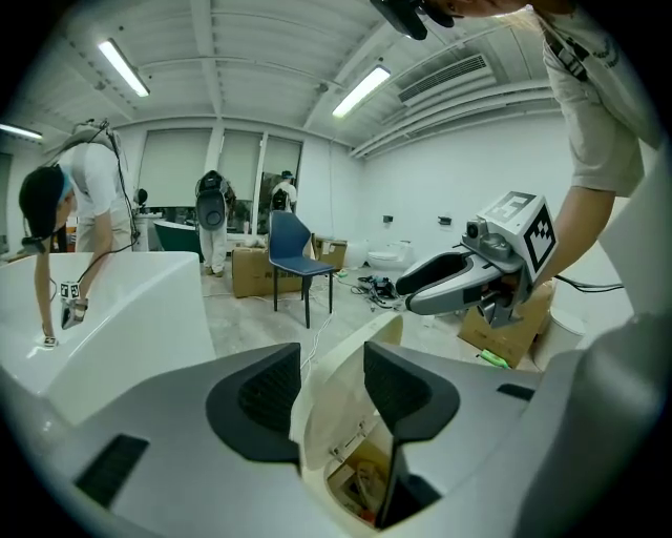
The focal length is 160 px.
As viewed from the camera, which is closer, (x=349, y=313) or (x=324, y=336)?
(x=324, y=336)

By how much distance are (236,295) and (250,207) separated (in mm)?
2283

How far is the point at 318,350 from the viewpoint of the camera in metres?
0.917

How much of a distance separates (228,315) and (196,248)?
5.925 feet

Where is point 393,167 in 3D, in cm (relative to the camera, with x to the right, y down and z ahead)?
(117.3, -197.2, 277.4)

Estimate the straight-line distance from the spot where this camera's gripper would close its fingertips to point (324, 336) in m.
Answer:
1.044

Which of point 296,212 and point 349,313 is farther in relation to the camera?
point 296,212

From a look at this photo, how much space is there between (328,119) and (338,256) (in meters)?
2.713

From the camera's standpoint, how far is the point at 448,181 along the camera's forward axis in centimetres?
187.1

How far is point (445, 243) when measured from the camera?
6.584 ft

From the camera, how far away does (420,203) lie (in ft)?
7.668

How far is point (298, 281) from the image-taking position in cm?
170.0

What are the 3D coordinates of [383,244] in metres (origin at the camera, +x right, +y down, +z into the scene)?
(0.995, -0.450, 3.110)

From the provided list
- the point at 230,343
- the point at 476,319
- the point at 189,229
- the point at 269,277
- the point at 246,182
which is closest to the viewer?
the point at 230,343

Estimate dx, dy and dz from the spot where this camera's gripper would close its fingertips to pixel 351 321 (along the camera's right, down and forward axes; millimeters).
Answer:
(135, 406, 1192)

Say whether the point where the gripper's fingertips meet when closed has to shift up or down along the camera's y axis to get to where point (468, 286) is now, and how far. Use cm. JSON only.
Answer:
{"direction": "up", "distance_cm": 3.5}

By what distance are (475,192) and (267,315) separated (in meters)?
2.759

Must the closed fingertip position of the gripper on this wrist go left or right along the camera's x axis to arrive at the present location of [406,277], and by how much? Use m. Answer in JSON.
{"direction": "right", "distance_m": 0.082}

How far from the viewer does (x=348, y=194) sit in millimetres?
3613

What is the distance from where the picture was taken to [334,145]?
3.181 m

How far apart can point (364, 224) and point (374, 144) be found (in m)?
1.738

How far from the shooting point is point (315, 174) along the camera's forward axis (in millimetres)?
3199

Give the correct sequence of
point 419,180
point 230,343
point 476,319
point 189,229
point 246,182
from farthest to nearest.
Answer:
point 246,182, point 419,180, point 189,229, point 476,319, point 230,343

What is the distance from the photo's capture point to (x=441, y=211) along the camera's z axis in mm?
2029

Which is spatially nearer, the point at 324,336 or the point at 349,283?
the point at 324,336

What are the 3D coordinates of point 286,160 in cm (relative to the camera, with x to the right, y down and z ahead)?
(-101.3, -224.8, 293.4)

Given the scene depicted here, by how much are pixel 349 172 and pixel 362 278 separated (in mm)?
2800
